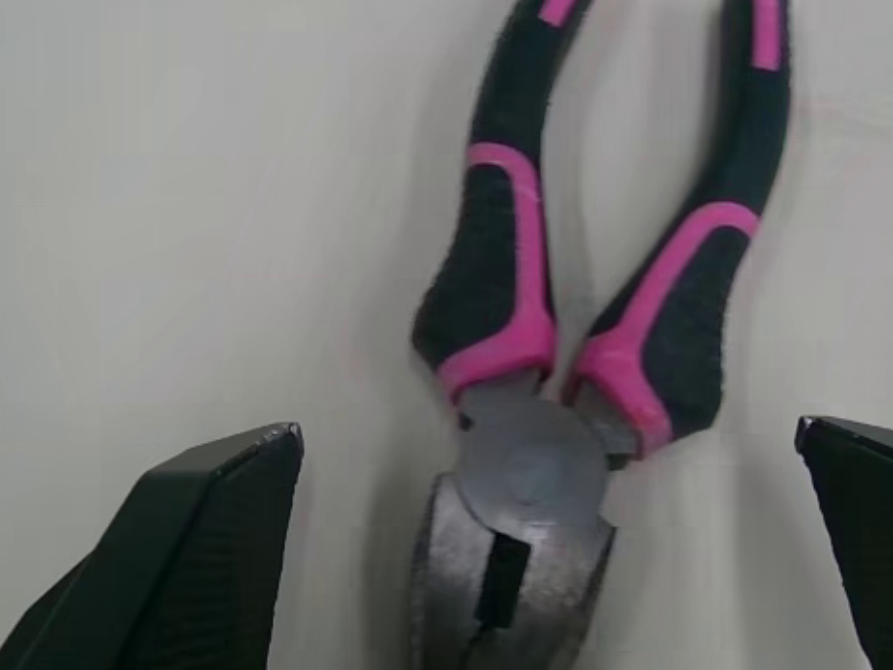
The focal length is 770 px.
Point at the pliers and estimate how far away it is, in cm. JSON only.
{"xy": [514, 541], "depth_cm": 10.2}
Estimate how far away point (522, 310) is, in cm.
11.6
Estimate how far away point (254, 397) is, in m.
0.125
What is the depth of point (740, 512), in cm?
11.7
